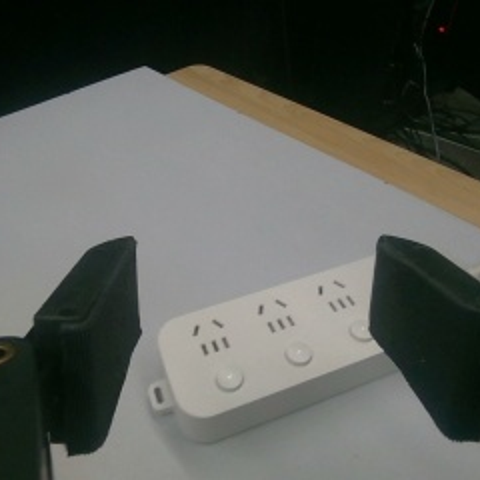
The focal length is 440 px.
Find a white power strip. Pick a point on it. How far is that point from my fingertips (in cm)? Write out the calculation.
Where the fingertips would meet: at (243, 265), depth ≈ 11.2 cm
White power strip: at (273, 351), depth ≈ 24.5 cm
Ahead = object depth - fingertip depth = 24.5 - 11.2 = 13.3 cm
Right of the fingertips ≈ 2.7 cm
Down from the fingertips ≈ 5.6 cm
Total distance = √(ahead² + right² + down²) = √(13.3² + 2.7² + 5.6²) = 14.7 cm
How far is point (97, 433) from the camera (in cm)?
7.2
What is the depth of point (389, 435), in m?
0.240
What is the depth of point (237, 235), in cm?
36.5
